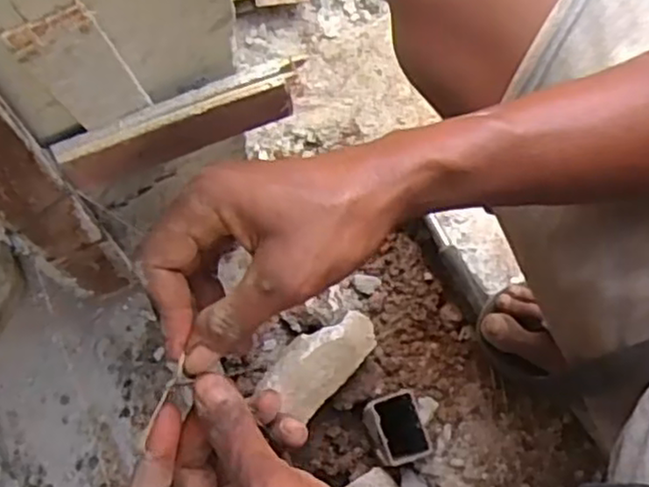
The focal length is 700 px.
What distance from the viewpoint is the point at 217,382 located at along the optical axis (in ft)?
1.115

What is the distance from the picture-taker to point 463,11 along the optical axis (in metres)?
0.424

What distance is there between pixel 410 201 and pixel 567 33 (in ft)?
0.504

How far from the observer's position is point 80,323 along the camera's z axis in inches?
25.38

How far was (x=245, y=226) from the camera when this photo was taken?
324mm

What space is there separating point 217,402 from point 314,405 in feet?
1.076

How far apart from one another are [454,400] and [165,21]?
0.481 metres

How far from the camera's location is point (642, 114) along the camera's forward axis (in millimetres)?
339

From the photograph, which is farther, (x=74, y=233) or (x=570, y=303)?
(x=570, y=303)

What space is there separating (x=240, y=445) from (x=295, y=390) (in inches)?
13.15

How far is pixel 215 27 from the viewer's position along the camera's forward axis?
14.32 inches

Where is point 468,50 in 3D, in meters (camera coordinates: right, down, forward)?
(0.088, -0.118, 0.432)

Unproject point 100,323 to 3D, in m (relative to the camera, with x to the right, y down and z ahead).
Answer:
(-0.210, 0.075, 0.650)

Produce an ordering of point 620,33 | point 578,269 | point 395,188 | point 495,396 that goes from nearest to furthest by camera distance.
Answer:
1. point 395,188
2. point 620,33
3. point 578,269
4. point 495,396

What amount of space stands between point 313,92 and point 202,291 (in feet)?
1.387

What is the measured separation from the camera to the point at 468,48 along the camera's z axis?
1.416 feet

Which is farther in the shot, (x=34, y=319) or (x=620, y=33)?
(x=34, y=319)

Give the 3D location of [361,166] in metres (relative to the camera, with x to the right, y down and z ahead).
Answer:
(0.018, -0.037, 0.336)

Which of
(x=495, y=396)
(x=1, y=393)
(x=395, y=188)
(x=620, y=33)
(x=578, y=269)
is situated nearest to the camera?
(x=395, y=188)

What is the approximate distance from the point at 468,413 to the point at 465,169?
0.409 meters

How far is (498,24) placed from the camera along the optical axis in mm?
422

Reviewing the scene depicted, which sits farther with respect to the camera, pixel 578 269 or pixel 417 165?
pixel 578 269

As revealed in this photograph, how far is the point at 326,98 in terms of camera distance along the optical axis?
749 mm
